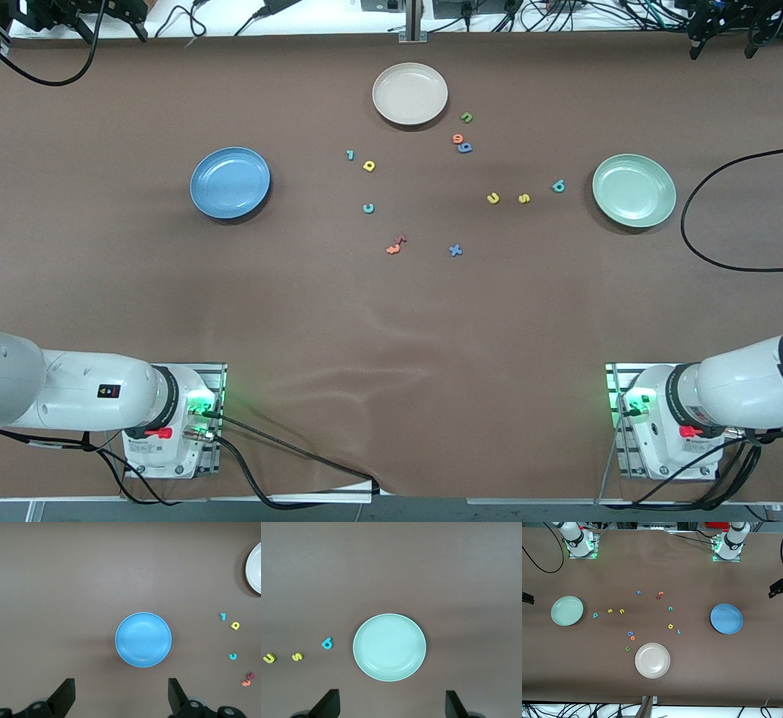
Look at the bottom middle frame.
Question: State the distance between the gripper fingertips and the green plate at pixel (390, 647). A rough figure will do.
Answer: The gap is 35 cm.

